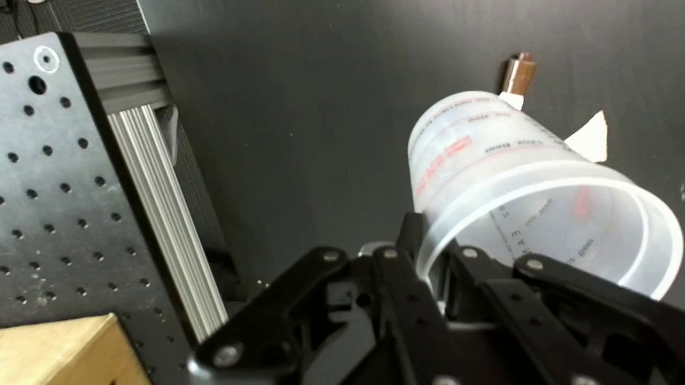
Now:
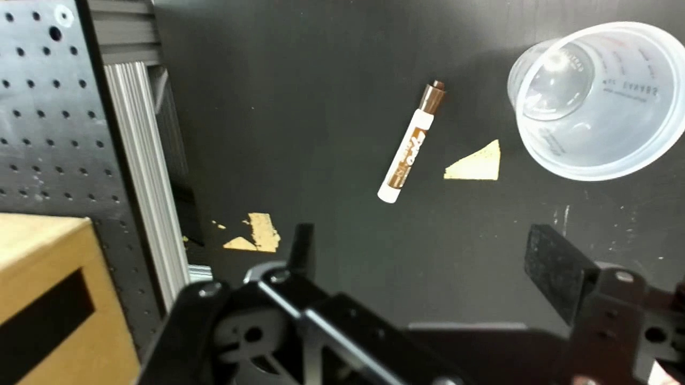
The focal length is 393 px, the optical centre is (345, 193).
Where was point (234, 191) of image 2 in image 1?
[279, 241]
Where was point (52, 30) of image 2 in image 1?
[33, 81]
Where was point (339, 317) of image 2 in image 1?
on the gripper
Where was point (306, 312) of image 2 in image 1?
on the gripper
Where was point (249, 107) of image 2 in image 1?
[286, 135]
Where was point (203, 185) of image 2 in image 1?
[241, 241]
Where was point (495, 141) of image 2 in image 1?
[599, 113]
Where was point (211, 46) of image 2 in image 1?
[229, 71]
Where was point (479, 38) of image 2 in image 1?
out of view
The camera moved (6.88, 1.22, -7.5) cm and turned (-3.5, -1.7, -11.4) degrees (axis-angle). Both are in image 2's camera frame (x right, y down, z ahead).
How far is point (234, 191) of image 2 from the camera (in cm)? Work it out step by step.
Match in image 1: (279, 241)
Lens distortion: small
With the camera's turn undone = (279, 241) rotated by (3.5, 1.7, 11.4) degrees = (285, 204)
Parallax in x = 285 - 234 = 51 px
Pixels from centre = 285 - 345 = -60 px
Depth = (focal length × move right - pixels from centre × move ahead) / parallax = (393 × 6.88 - (-60) × (-7.5)) / 51 = (2703.84 - 450) / 51 = 2253.84 / 51 = 44.2 cm
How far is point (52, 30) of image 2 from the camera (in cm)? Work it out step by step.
Match in image 1: (33, 81)
Lens distortion: small
With the camera's turn undone = (33, 81) rotated by (3.5, 1.7, 11.4) degrees = (75, -2)
Parallax in y = -2 - 30 = -32 px
Pixels from centre = -2 - 193 = -195 px
Depth = (focal length × move down - pixels from centre × move ahead) / parallax = (393 × 1.22 - (-195) × (-7.5)) / (-32) = (479.46 - 1462.5) / (-32) = -983.04 / (-32) = 30.7 cm
